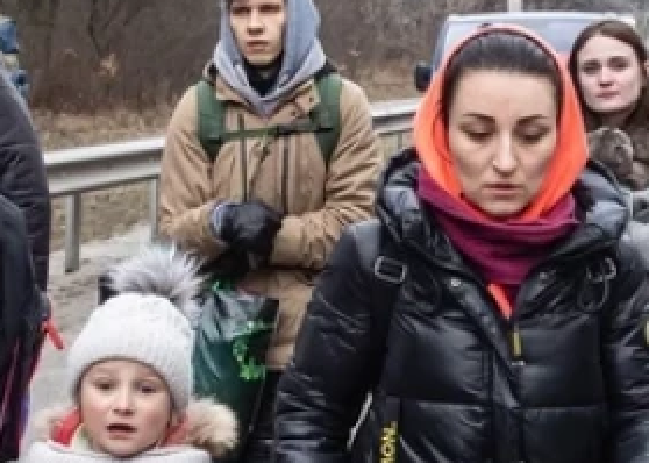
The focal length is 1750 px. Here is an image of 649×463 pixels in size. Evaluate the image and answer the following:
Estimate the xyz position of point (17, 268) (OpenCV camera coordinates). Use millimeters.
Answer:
(-577, 70, 3309)

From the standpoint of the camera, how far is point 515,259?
3010mm

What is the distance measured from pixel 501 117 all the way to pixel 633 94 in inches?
89.5

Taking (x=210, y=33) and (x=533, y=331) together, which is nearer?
(x=533, y=331)

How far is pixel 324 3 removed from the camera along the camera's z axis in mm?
45971

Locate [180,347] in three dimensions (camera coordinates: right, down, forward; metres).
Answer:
(-0.28, 0.23, 3.43)

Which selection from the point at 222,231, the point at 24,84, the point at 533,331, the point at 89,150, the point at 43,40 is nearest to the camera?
the point at 533,331

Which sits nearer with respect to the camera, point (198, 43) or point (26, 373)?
point (26, 373)

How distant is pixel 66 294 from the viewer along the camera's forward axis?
11.6m

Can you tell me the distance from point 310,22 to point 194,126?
459mm

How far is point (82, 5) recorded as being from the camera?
34.6 meters

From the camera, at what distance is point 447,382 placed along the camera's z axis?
9.64 feet

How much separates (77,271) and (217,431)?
366 inches

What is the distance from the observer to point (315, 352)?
308 centimetres

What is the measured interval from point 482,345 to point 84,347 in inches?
34.4

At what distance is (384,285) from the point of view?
3.02 m

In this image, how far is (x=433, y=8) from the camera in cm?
4999

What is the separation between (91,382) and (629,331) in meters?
1.03

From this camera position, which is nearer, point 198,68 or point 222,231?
point 222,231

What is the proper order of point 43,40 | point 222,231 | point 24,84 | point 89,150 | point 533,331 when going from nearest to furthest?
1. point 533,331
2. point 222,231
3. point 24,84
4. point 89,150
5. point 43,40

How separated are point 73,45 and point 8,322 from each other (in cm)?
2969

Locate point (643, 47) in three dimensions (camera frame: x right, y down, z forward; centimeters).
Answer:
(93, -54, 518)

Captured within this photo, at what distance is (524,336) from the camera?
2.95 metres
